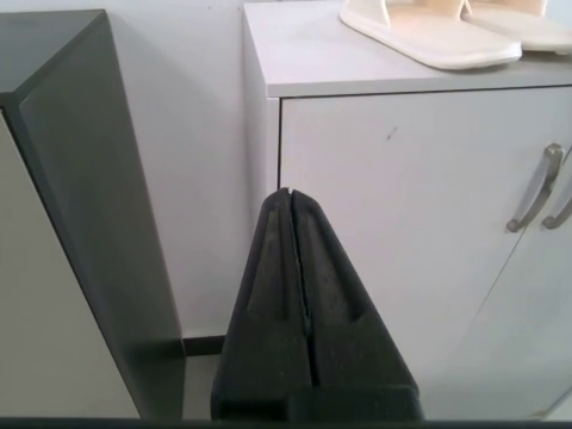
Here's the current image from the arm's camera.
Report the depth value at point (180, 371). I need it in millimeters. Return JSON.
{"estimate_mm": 816}
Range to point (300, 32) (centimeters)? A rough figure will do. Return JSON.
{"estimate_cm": 31}
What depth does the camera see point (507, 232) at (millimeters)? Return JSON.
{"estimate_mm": 363}
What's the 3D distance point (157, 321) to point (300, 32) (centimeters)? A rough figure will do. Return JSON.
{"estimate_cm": 47}
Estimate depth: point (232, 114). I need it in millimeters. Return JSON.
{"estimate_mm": 503}
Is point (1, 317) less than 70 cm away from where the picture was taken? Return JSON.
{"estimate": true}
